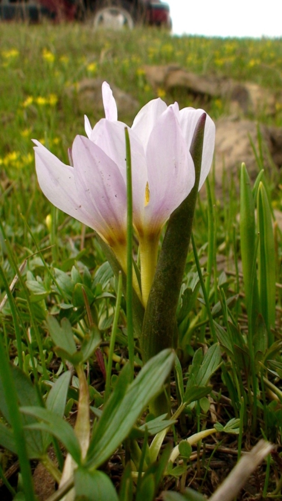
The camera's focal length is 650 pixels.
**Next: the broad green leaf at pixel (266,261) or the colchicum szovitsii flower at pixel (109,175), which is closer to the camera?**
The colchicum szovitsii flower is closest.

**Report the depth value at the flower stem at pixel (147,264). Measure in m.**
About 0.186 metres from the camera.

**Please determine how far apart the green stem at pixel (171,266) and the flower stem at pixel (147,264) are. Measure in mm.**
roughly 17 millimetres

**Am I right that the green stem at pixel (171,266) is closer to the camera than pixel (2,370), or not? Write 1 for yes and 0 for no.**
0

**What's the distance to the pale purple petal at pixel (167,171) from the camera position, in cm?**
16.8 centimetres, roughly.

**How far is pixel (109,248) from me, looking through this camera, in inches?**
The camera is 7.2 inches from pixel (109,248).

